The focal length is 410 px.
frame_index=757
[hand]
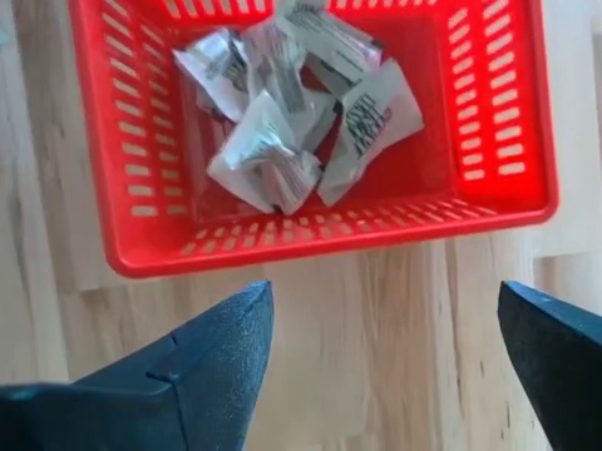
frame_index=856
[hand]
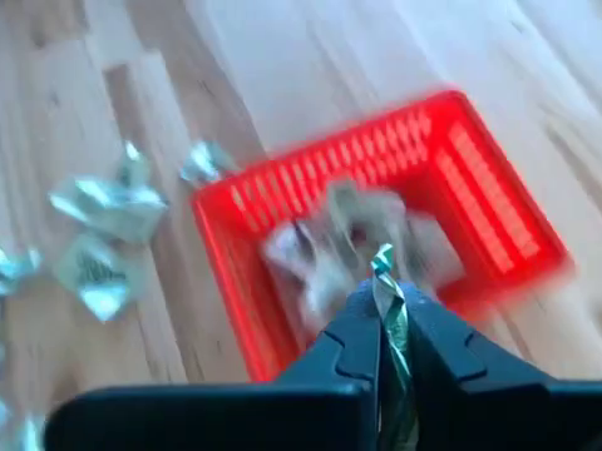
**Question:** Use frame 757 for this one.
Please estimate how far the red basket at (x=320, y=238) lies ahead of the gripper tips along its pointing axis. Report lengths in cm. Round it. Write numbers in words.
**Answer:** Three centimetres.

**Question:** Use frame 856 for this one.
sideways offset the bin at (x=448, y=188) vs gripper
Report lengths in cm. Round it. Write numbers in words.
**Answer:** Five centimetres right.

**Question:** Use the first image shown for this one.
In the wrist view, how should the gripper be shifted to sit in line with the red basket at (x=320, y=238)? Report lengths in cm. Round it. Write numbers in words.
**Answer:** Two centimetres left; zero centimetres up.

